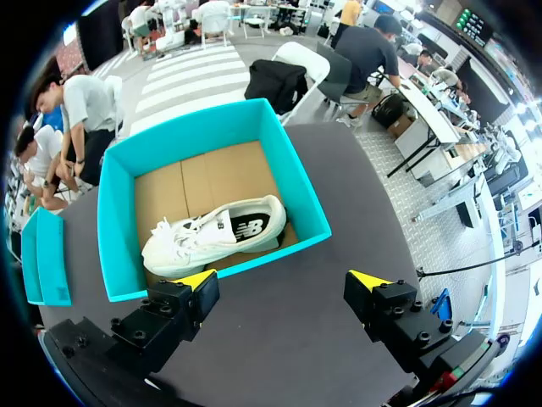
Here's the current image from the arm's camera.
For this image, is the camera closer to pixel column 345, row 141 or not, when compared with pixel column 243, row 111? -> No
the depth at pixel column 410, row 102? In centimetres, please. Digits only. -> 91.7
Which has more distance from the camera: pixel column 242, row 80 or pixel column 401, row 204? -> pixel column 242, row 80
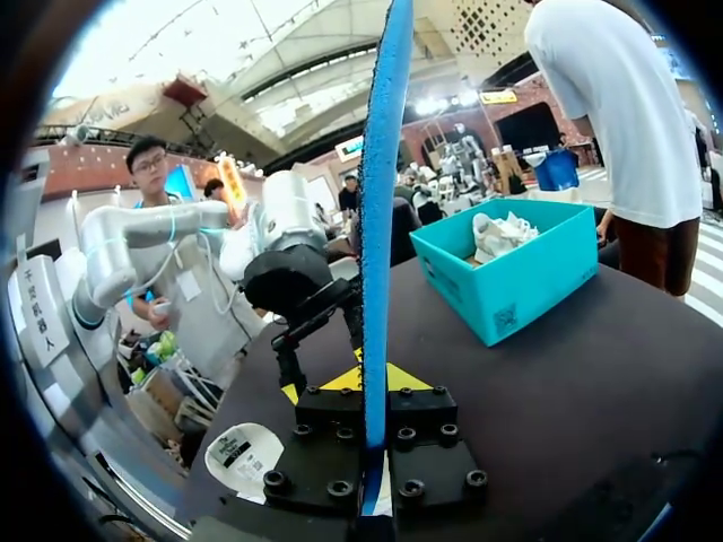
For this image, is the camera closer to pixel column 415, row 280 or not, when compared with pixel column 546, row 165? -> Yes
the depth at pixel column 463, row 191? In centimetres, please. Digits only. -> 475.9
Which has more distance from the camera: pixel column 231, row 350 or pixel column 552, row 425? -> pixel column 231, row 350
